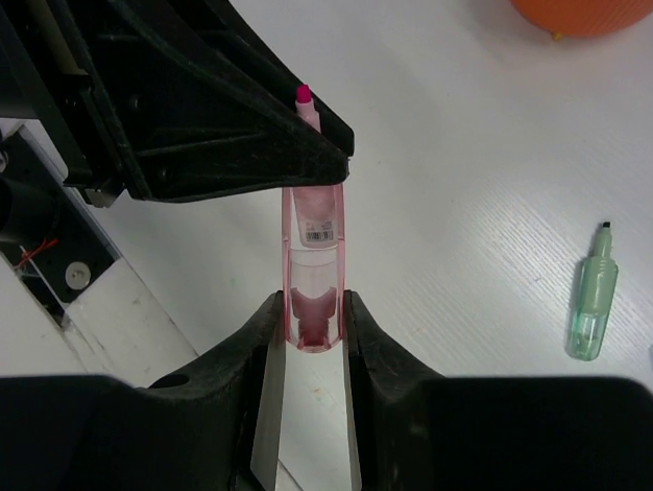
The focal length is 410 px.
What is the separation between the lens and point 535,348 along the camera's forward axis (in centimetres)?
34.9

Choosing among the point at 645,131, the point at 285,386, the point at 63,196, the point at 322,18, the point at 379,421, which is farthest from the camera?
the point at 63,196

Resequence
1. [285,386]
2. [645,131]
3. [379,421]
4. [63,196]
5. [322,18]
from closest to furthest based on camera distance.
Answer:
[379,421] → [285,386] → [645,131] → [322,18] → [63,196]

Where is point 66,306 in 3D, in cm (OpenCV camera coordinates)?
(-27.6, 6.5, 43.5)

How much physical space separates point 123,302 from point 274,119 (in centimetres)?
34.7

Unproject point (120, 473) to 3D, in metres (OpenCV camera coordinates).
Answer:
(-0.015, 0.016, 0.029)

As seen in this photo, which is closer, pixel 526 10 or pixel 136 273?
pixel 526 10

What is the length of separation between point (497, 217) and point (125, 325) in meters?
0.376

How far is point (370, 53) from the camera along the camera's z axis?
0.400m

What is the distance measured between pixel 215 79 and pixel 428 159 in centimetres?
27.6

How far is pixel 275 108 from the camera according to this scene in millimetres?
150

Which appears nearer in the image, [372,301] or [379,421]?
[379,421]

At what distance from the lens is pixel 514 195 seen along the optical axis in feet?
1.194

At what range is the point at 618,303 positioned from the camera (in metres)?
0.341

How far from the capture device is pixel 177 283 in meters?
0.414

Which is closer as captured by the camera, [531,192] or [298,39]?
[531,192]

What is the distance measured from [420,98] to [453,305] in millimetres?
194

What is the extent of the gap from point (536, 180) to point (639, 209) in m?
0.087

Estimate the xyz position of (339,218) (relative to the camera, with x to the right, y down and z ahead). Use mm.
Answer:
(5, -10, 160)

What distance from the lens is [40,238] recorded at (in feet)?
1.423

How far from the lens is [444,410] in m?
0.032

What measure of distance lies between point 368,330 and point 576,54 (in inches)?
15.34

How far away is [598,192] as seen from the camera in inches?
13.85
